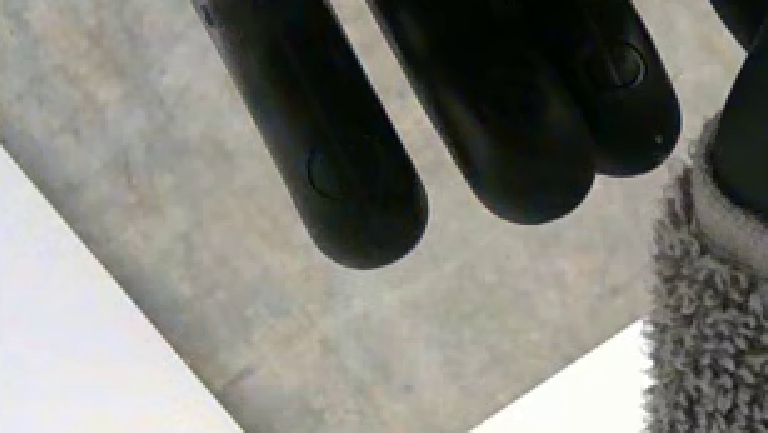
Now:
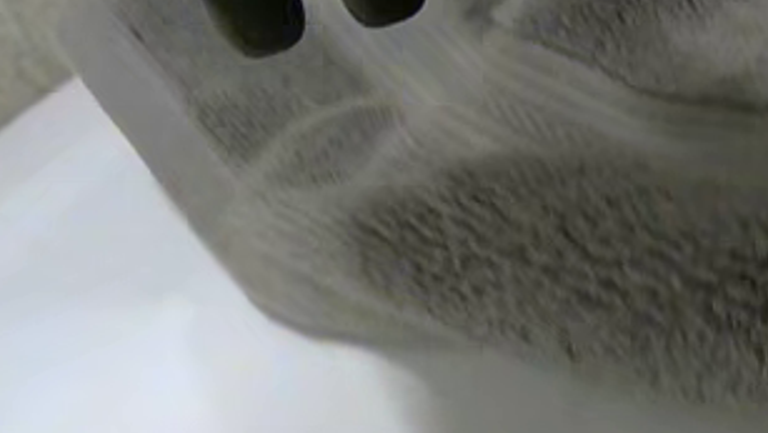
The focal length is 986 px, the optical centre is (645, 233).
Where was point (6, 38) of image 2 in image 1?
[551, 320]
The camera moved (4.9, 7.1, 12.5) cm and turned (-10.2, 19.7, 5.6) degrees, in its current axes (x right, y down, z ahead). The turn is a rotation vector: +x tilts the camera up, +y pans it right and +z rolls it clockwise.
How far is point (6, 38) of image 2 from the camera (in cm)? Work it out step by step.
Same point in image 1: (551, 320)
Lens distortion: too large to triangulate
Depth by eye ≈ 57.1 cm
